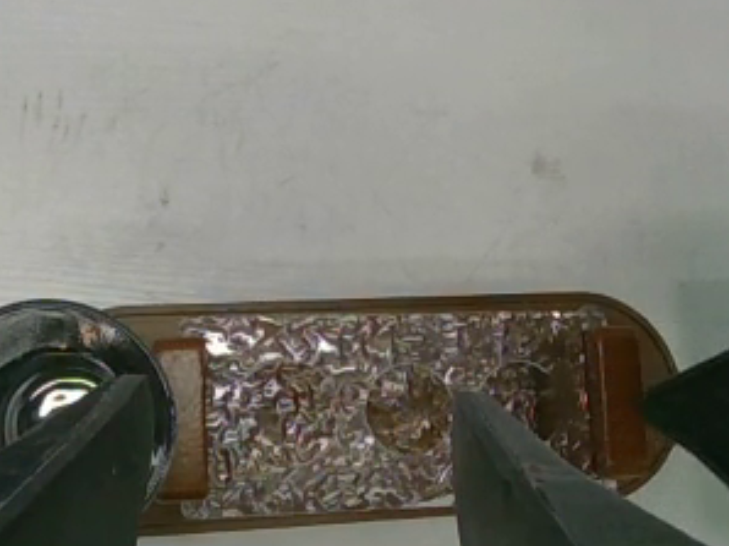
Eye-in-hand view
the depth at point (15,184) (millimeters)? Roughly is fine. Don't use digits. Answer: Four hundred forty-four millimetres
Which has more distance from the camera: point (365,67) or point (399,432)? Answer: Point (365,67)
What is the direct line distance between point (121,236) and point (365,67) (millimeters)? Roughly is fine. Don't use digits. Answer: One hundred forty-nine millimetres
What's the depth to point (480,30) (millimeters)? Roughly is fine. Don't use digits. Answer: Five hundred four millimetres
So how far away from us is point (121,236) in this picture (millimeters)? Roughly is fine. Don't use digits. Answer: Four hundred fifty-one millimetres
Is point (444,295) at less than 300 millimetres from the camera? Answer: No
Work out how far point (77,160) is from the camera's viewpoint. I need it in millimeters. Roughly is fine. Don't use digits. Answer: Four hundred fifty-two millimetres
